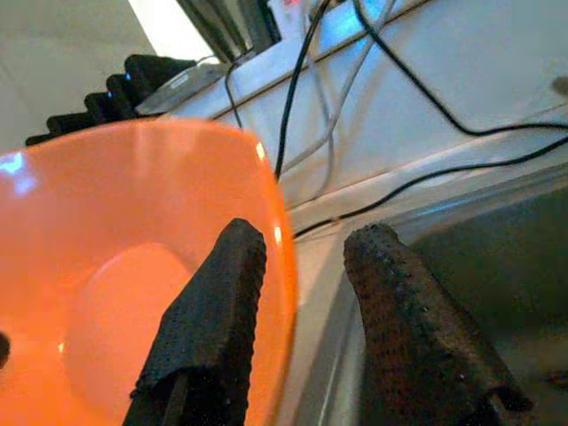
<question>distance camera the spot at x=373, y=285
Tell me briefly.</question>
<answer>Depth: 8.1 cm.</answer>
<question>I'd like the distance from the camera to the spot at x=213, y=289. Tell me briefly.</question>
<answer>Close to 7.0 cm.</answer>
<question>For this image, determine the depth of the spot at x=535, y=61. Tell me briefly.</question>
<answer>Roughly 36.8 cm.</answer>
